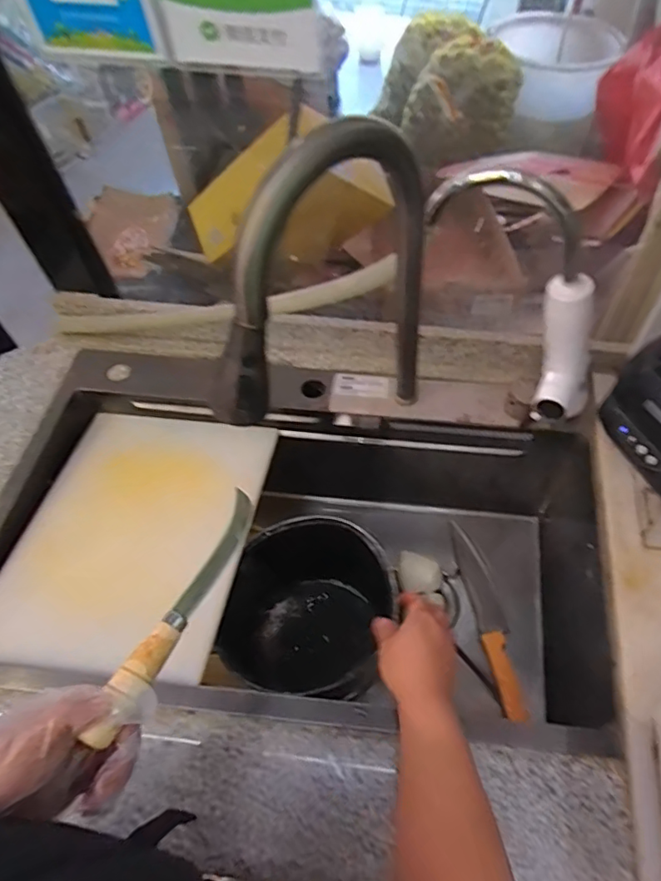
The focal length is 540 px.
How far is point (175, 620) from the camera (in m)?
0.397
